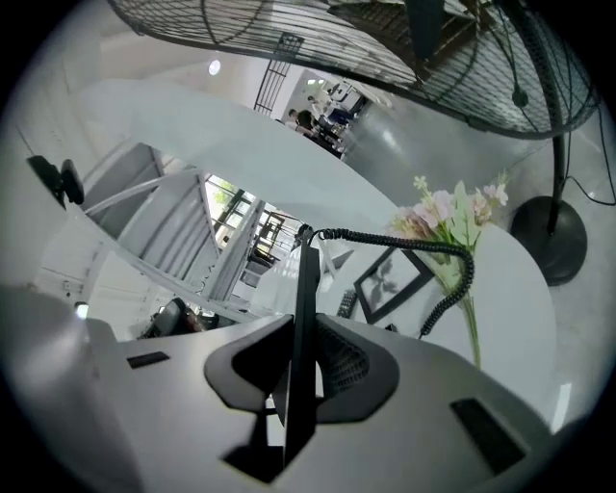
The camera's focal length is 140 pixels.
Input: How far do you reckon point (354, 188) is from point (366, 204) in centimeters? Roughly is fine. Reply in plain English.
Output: Going straight from point (354, 188) to point (366, 204) covers 8 cm.
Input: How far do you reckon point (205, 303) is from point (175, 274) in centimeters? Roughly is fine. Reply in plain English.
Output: Going straight from point (205, 303) to point (175, 274) covers 84 cm.
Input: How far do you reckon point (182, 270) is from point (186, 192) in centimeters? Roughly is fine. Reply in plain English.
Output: Going straight from point (182, 270) to point (186, 192) covers 67 cm.
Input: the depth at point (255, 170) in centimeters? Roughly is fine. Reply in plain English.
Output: Relative to the camera, point (255, 170) sits at a depth of 48 cm.
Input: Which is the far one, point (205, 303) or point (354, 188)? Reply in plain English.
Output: From the camera's viewpoint, the farther of point (205, 303) and point (354, 188) is point (354, 188).
